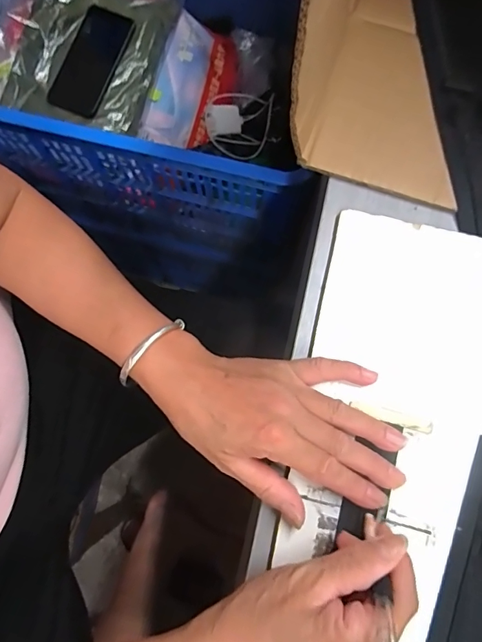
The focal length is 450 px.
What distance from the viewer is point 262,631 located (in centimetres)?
23.6

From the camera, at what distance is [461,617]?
0.293 m

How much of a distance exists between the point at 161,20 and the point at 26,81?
23.2 cm

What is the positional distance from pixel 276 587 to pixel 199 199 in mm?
519

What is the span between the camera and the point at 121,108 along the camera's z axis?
0.688 m

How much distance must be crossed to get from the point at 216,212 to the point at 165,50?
0.299 m

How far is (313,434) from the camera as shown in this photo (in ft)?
0.977

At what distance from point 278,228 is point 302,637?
610 millimetres

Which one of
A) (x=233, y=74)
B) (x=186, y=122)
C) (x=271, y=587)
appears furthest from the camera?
(x=233, y=74)

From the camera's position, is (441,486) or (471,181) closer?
(441,486)

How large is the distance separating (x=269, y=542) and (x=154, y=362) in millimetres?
147

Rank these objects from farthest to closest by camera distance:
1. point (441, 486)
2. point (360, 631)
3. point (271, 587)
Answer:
1. point (441, 486)
2. point (271, 587)
3. point (360, 631)

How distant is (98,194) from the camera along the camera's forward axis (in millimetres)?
730

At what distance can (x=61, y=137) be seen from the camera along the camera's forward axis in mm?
552

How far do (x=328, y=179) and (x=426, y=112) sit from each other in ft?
0.438

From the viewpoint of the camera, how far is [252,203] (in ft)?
2.064

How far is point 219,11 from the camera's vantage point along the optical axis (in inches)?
31.52

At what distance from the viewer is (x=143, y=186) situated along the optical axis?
66.6 cm

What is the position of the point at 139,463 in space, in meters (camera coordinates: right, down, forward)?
(-0.229, 0.323, 1.007)

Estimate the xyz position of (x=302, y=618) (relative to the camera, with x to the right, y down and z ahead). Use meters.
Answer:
(0.032, 0.156, 0.234)

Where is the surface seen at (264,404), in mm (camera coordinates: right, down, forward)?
(16, 55, 294)

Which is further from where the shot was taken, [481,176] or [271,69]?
[271,69]
